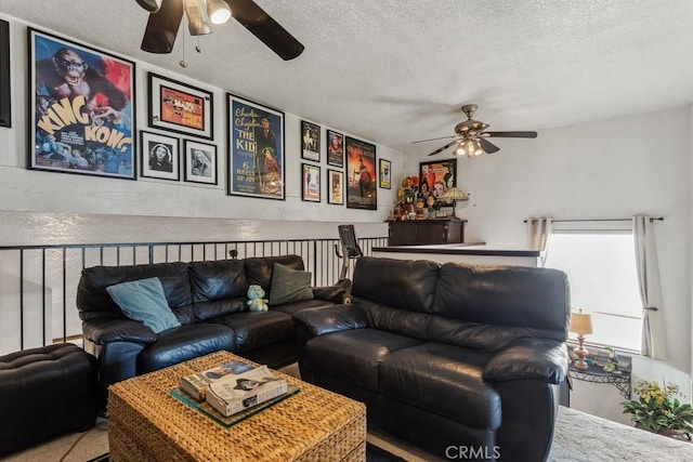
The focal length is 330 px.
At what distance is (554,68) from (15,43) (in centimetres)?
439

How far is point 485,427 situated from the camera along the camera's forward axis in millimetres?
1641

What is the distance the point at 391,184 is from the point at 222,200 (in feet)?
11.7

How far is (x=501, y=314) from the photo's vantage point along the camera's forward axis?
2262mm

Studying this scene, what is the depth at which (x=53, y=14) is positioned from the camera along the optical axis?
93.1 inches

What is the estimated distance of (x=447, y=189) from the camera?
5.83 m

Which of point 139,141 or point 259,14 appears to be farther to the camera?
point 139,141

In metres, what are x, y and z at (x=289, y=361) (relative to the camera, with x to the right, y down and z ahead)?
(-0.53, 1.21, 3.09)

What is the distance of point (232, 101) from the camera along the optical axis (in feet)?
12.4

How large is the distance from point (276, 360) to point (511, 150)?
469 cm

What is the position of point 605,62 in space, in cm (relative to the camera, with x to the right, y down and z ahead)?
(229, -149, 296)

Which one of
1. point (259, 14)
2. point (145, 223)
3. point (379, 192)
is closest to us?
point (259, 14)

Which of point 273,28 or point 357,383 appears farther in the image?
point 357,383

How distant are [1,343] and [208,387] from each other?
107 inches

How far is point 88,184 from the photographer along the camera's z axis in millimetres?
2793

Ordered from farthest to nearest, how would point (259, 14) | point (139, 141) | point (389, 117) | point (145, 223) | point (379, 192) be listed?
point (379, 192)
point (389, 117)
point (145, 223)
point (139, 141)
point (259, 14)

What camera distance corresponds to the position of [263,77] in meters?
3.34

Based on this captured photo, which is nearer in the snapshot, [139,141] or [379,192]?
[139,141]

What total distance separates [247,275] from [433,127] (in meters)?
3.38

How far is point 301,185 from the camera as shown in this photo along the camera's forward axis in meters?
4.62

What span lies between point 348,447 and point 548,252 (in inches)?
190

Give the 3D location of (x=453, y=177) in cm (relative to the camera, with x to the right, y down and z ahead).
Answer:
(189, -94, 593)

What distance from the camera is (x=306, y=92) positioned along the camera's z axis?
3.71m
